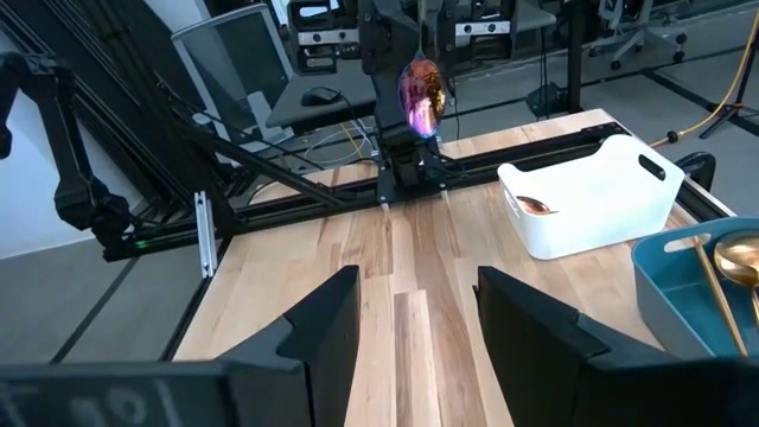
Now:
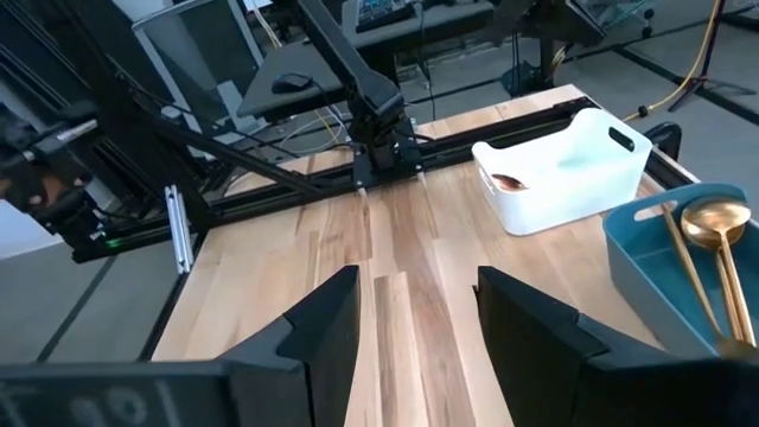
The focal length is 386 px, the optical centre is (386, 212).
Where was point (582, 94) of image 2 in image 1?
[612, 119]
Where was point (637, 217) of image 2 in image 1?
[667, 248]
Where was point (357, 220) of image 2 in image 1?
[379, 234]
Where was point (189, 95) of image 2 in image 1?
[220, 104]
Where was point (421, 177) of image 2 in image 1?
[445, 195]
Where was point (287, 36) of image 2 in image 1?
[318, 49]
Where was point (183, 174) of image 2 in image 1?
[211, 181]
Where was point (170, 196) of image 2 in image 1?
[199, 201]
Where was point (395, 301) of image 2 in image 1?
[414, 319]
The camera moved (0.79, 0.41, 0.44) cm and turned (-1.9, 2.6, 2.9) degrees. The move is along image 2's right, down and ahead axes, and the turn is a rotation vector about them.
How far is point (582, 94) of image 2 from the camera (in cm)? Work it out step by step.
Same point in image 1: (612, 119)
Lens distortion: small
With the camera's turn undone = (612, 119) rotated by (1.9, -2.6, -2.9) degrees = (586, 97)
Disparity in x = 586 - 582 = 4 px, too small to triangulate
Estimated depth ≈ 73.9 cm
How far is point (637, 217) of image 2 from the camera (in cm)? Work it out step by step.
Same point in image 1: (667, 248)
Lens distortion: small
With the camera's turn undone = (667, 248) rotated by (1.9, -2.6, -2.9) degrees = (642, 221)
Disparity in x = 642 - 637 = 5 px, too small to triangulate
Estimated depth ≈ 41.8 cm
